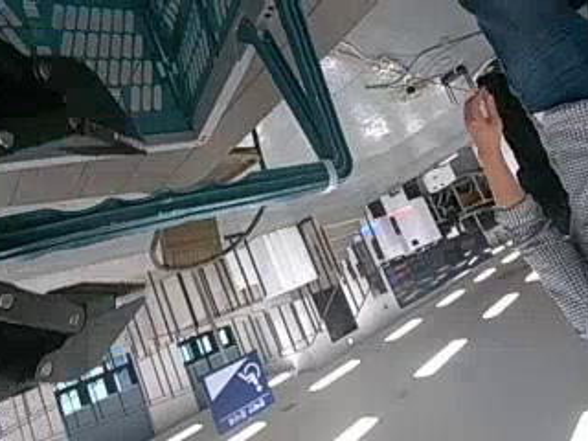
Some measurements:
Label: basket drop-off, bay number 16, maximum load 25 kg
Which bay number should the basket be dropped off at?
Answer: Bay 16
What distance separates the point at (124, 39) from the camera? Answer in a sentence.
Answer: The z-distance from the camera to the point at (124, 39) is 1 foot.
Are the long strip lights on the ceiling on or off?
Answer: On
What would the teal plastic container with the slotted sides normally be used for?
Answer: Holding or carrying items
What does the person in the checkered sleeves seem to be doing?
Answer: They seem to be reaching toward some cables on the pale floor or surface.
